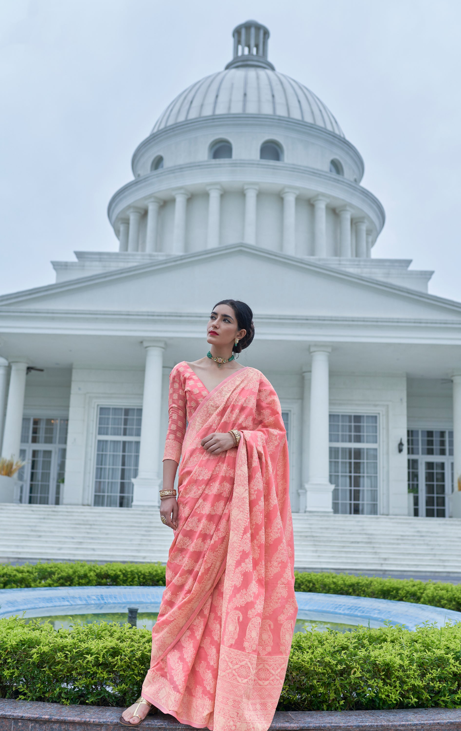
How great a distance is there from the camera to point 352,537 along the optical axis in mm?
15056

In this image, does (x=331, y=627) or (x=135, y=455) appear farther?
(x=135, y=455)

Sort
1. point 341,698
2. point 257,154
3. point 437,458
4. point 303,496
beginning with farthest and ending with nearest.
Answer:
point 257,154 > point 437,458 > point 303,496 > point 341,698

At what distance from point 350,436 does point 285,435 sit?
1852cm

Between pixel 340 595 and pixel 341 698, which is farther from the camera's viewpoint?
pixel 340 595

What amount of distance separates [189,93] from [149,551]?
27363mm

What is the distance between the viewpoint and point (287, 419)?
22.0 metres

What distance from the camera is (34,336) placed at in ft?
63.7

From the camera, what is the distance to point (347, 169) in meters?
33.0

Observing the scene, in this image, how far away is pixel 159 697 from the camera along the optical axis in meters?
3.22

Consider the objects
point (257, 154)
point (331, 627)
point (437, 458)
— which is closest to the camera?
point (331, 627)

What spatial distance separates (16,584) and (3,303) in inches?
485

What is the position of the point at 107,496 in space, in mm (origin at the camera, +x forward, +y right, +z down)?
(21905, -3966, 4212)

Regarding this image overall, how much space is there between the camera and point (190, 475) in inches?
135

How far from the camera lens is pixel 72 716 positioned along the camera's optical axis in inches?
130

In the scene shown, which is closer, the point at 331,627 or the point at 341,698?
the point at 341,698

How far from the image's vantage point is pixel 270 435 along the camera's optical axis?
11.7ft

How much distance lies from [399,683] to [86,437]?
19.2 metres

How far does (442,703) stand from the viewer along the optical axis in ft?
12.1

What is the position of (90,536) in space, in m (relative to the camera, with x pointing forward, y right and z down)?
(14.52, -2.98, 3.65)

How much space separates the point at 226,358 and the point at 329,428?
60.0 ft

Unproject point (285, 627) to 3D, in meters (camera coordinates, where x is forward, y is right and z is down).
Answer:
(3.28, 0.27, 1.26)

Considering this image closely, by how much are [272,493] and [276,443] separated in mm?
263
